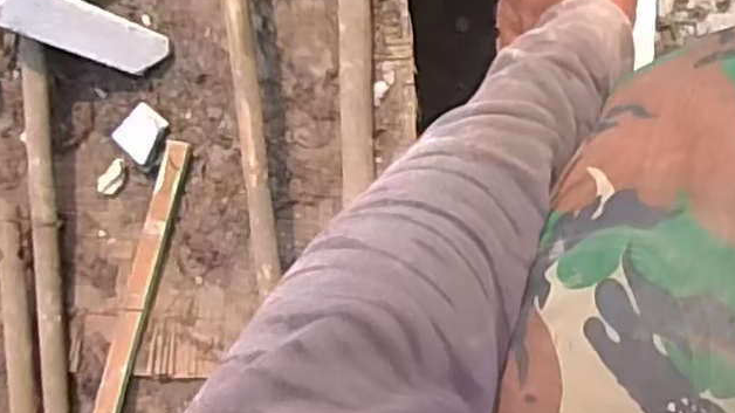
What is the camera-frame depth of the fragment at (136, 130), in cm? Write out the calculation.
Edges: (162, 115), (126, 155)
True size across the line of sight ~ 8.9 cm
Size in the image = sqrt((162 - 126)**2 + (155 - 115)**2) = 54 px
Focal length ~ 800 px
Distance from the camera = focal length * true size / size in the image = 800 * 8.9 / 54 = 131.9 cm
